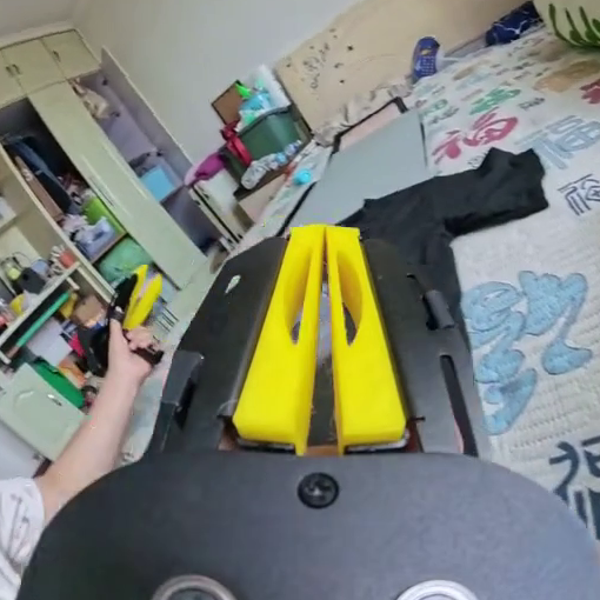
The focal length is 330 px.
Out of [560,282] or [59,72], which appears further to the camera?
[59,72]

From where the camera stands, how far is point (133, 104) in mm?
3393

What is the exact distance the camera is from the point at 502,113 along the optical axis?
2.572ft

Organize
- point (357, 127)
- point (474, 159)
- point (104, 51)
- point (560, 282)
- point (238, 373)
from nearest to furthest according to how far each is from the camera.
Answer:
point (238, 373), point (560, 282), point (474, 159), point (357, 127), point (104, 51)

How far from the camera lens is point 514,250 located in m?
0.447

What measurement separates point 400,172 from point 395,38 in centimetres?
219.6

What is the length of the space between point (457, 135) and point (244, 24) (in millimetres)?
2833

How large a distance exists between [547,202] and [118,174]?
152.68 inches

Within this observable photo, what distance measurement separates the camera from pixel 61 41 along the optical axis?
273.6cm

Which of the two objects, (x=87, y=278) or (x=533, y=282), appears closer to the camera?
(x=533, y=282)

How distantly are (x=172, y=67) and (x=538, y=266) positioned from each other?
13.117ft

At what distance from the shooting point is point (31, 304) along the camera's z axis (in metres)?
2.469

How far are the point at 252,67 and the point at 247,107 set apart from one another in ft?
1.601

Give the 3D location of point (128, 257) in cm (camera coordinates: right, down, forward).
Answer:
(-182.6, -39.6, 326.2)

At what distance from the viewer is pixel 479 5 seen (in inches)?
67.01

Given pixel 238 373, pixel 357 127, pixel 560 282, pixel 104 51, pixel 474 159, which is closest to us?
pixel 238 373

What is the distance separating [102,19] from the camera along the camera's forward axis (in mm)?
2739

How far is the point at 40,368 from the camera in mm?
2567

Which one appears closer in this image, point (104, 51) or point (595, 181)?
point (595, 181)

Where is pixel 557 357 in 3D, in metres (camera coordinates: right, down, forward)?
(0.283, 0.077, 0.305)

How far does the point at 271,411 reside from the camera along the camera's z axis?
0.068m

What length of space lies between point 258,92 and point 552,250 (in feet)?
10.180

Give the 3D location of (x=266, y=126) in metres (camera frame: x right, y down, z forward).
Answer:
(-0.311, -1.501, 2.628)
